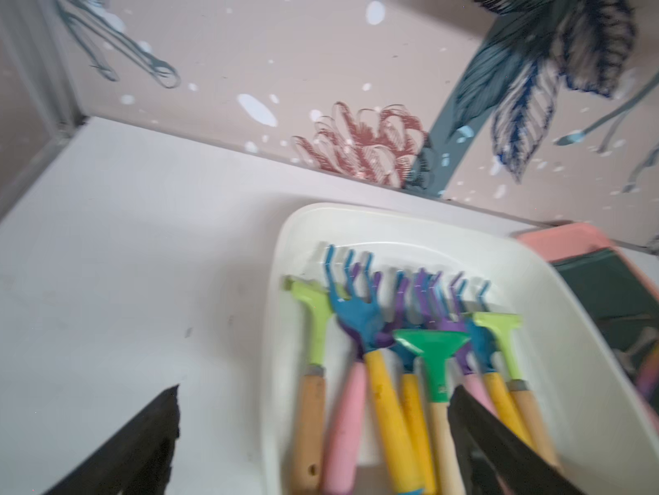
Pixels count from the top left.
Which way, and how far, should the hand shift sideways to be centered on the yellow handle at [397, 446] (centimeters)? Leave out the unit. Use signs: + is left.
-6.8
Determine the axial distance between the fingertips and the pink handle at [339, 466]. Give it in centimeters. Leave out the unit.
5.9
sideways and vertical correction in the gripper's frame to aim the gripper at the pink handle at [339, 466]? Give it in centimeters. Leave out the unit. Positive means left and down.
[-2.0, 16.1]
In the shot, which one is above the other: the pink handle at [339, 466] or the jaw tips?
the jaw tips
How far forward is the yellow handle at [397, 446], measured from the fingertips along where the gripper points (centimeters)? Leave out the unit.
7.0
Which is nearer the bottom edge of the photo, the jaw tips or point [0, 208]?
the jaw tips
